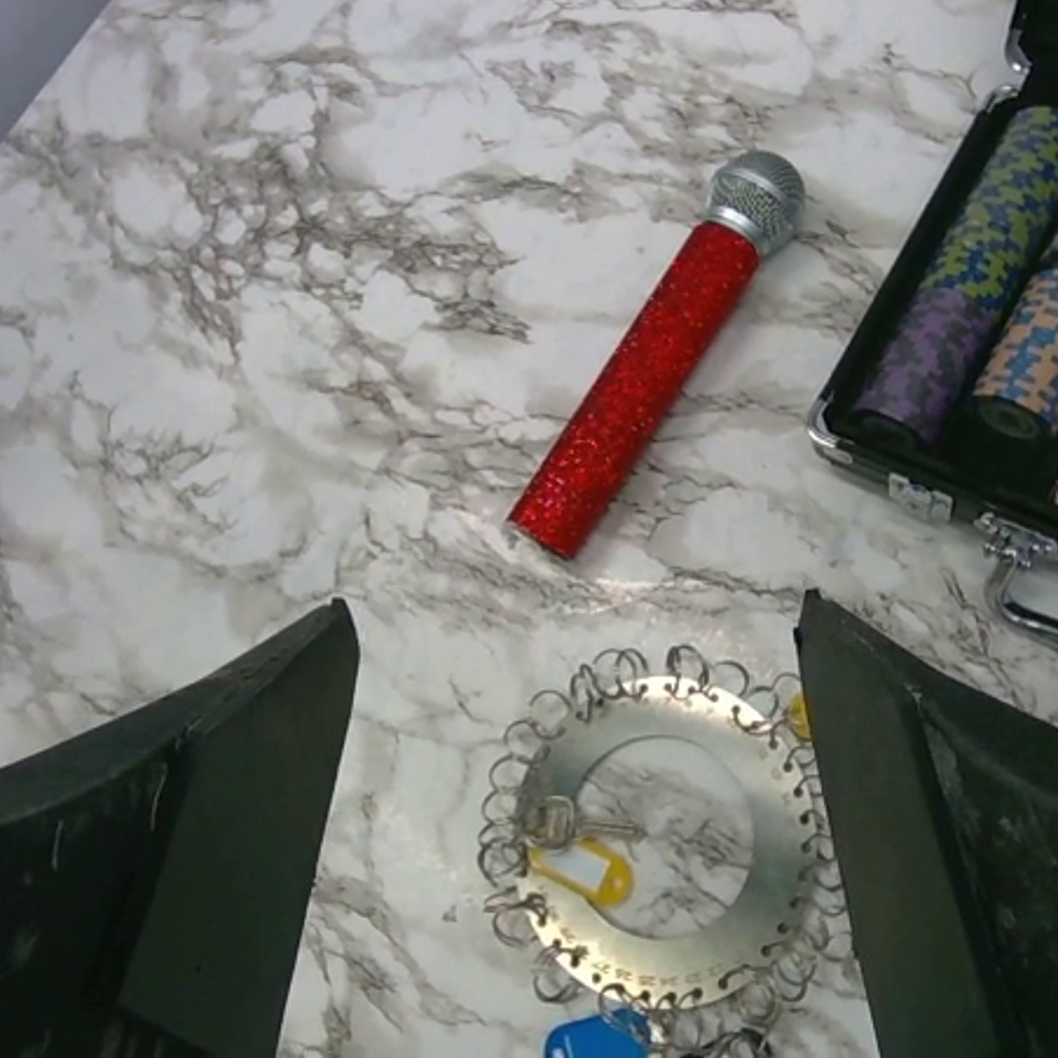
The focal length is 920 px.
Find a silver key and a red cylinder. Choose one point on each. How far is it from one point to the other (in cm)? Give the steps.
Silver key: at (551, 822), depth ≈ 42.8 cm
Red cylinder: at (576, 483), depth ≈ 44.4 cm
Offset across the image ≈ 15.9 cm
Depth offset = 44.4 - 42.8 = 1.6 cm
Total distance = √(offset across the image² + depth offset²) = √(15.9² + 1.6²) = 16.0 cm
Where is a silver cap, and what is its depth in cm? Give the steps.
Pixel: (759, 190)
Opposite edges: (720, 170), (797, 224)
Apparent size = √((797 - 720)² + (224 - 170)²) = 94 px
True size ≈ 4.7 cm
Depth = focal length · true size / apparent size = 920 · 4.7 / 94 = 46.0 cm
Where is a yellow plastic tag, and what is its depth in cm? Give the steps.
Pixel: (588, 869)
Opposite edges: (554, 850), (630, 890)
Apparent size = √((630 - 554)² + (890 - 850)²) = 86 px
True size ≈ 3.9 cm
Depth = focal length · true size / apparent size = 920 · 3.9 / 86 = 41.7 cm
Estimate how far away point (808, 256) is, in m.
0.488
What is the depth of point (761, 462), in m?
0.457
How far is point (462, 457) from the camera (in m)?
0.510
